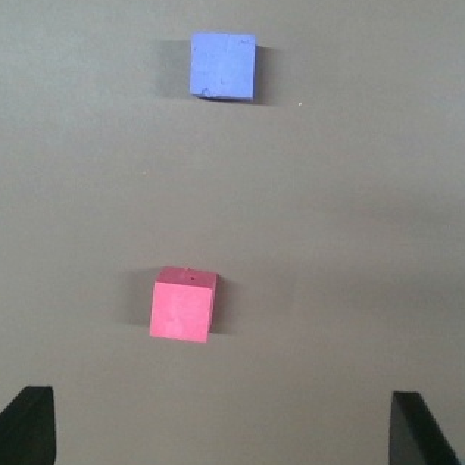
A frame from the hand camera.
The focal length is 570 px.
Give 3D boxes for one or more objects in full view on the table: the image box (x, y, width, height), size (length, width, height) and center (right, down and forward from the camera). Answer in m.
pink cube: [150, 266, 68, 77], [0.067, 0.062, 0.055], [-0.050, 0.073, 0.619] m

